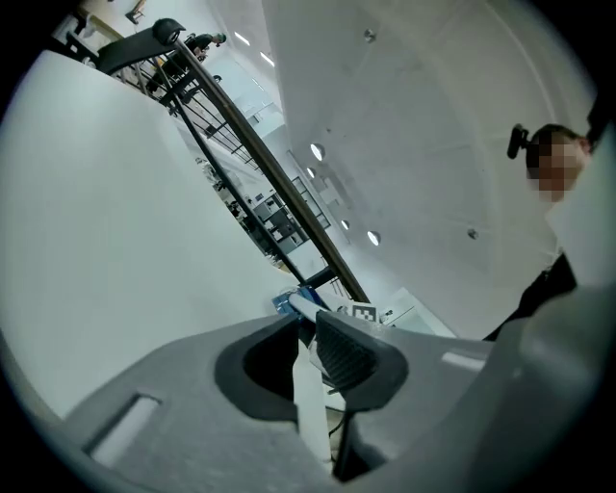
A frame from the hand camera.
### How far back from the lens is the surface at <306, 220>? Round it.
about 63 centimeters

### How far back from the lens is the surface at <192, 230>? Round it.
about 29 centimeters

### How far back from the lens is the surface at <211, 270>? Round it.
about 28 centimeters

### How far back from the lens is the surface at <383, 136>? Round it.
about 254 centimeters

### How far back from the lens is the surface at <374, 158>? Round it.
about 319 centimeters

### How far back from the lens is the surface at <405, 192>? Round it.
about 303 centimeters

